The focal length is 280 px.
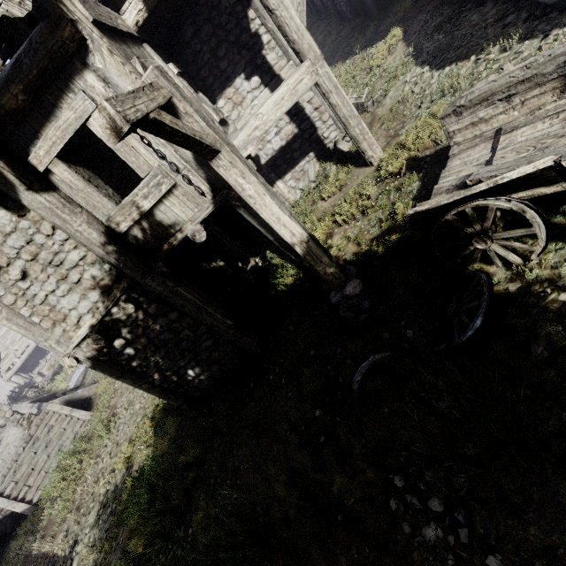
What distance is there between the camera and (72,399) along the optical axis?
14547 mm

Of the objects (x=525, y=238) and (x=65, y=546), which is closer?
(x=525, y=238)

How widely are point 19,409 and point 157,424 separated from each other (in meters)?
16.7

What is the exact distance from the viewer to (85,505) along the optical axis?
30.6ft

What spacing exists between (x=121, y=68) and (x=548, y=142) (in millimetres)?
5325

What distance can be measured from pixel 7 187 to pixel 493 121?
7003mm

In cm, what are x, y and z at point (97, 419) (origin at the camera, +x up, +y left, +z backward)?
(-608, 824, -1259)

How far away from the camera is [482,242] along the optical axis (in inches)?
142

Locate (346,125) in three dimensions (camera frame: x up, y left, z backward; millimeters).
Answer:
(3643, -1459, -6531)

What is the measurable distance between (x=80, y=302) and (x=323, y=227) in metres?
5.44

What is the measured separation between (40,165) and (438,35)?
1002 cm

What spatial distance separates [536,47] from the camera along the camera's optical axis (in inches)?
203

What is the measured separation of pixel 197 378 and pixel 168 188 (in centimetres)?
453

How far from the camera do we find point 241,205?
4742 mm

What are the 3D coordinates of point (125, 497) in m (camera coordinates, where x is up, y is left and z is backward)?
(-5.98, 4.40, -7.89)

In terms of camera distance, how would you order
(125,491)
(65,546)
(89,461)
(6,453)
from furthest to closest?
1. (6,453)
2. (89,461)
3. (65,546)
4. (125,491)

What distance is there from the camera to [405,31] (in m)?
9.30

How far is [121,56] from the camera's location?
3688mm

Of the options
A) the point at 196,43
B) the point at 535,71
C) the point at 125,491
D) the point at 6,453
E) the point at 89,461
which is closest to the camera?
the point at 535,71

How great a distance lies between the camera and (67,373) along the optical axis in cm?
2239

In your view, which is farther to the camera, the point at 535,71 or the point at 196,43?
the point at 196,43

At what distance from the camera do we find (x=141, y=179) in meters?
12.0

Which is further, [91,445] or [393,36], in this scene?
[91,445]
